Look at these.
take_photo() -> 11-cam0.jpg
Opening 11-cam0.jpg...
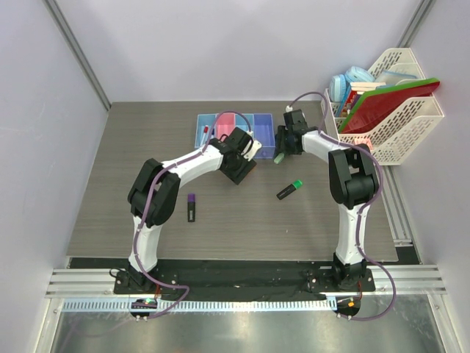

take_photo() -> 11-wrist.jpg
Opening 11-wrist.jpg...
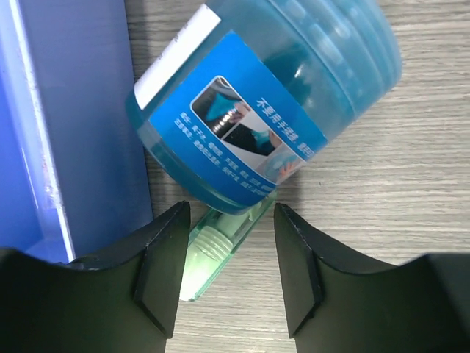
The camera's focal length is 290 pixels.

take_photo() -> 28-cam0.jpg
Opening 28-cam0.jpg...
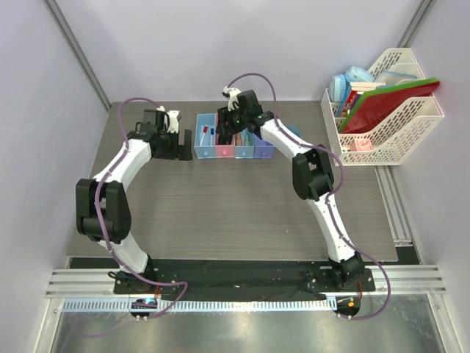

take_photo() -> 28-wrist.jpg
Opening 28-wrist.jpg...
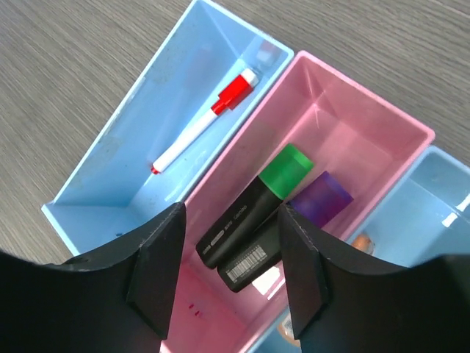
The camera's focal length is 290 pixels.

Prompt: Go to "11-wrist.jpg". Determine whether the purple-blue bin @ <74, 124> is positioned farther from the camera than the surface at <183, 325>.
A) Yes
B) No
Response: B) No

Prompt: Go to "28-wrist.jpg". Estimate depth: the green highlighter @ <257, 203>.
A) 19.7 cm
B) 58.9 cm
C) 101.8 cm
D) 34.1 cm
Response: A) 19.7 cm

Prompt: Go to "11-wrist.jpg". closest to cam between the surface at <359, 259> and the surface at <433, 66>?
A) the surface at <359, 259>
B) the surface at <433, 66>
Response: A) the surface at <359, 259>

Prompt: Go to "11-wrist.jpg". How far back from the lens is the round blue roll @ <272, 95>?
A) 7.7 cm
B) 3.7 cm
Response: A) 7.7 cm

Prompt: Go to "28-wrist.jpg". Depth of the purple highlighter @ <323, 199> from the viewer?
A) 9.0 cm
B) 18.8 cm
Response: B) 18.8 cm

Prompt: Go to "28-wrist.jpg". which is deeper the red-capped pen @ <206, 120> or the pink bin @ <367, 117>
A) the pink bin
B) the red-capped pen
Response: B) the red-capped pen

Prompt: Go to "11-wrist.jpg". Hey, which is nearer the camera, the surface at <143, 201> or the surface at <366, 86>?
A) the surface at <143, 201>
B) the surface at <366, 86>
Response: B) the surface at <366, 86>

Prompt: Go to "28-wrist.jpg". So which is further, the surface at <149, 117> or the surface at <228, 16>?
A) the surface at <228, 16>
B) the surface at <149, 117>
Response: B) the surface at <149, 117>

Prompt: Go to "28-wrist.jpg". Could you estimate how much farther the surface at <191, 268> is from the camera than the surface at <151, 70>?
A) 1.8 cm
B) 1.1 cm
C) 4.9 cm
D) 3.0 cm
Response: C) 4.9 cm

